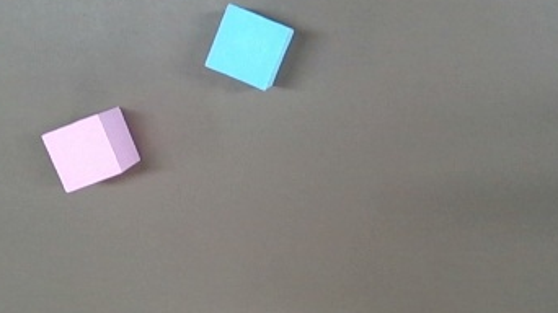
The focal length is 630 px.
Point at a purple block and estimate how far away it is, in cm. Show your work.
Position in the image: (90, 149)
Edge pixels: (54, 164), (130, 135)
Span in the image = √((130 - 54)² + (164 - 135)²) = 81 px
True span ≈ 7.8 cm
Distance = focal length × true span / span in the image = 630 × 7.8 / 81 = 60.7 cm
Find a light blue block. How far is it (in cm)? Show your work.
Position in the image: (250, 46)
Edge pixels: (215, 34), (280, 60)
Span in the image = √((280 - 215)² + (60 - 34)²) = 70 px
True span ≈ 6.2 cm
Distance = focal length × true span / span in the image = 630 × 6.2 / 70 = 55.8 cm
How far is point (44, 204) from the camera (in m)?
0.673
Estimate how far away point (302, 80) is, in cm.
62.2
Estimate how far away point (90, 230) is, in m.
0.672
